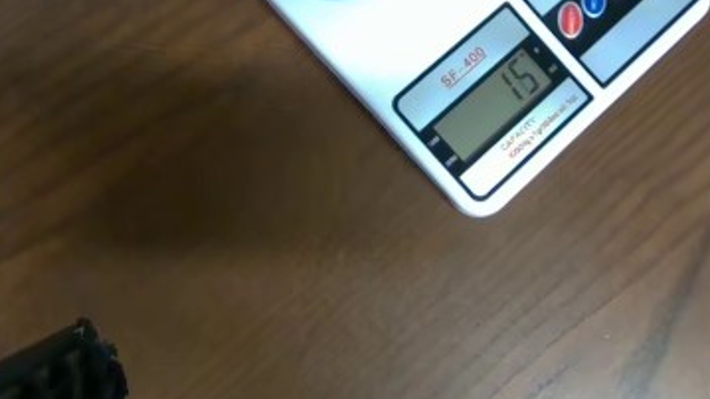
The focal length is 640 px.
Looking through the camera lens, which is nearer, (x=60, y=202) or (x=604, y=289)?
(x=604, y=289)

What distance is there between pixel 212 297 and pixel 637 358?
0.176 m

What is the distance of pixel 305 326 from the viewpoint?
270 mm

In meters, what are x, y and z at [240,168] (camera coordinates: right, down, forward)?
(-0.048, -0.014, 0.281)

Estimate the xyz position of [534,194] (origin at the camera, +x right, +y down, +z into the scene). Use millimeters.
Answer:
(78, -2, 271)

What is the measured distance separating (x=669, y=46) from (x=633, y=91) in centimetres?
2.5

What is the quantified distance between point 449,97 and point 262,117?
0.083 meters

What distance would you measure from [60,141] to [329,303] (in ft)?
0.444

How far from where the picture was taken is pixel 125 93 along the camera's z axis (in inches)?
11.39

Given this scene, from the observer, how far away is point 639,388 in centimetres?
25.7

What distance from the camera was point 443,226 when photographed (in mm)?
272

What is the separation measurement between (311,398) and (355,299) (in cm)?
4.2

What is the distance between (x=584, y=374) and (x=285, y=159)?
0.153m

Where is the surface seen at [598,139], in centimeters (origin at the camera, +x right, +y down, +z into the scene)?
(10.7, -2.6, 27.2)

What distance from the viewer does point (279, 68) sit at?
0.940 feet

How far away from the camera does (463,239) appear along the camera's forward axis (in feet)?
0.887

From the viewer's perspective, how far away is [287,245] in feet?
0.902

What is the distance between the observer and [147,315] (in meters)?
0.275

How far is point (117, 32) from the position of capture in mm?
294

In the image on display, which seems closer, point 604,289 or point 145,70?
point 604,289
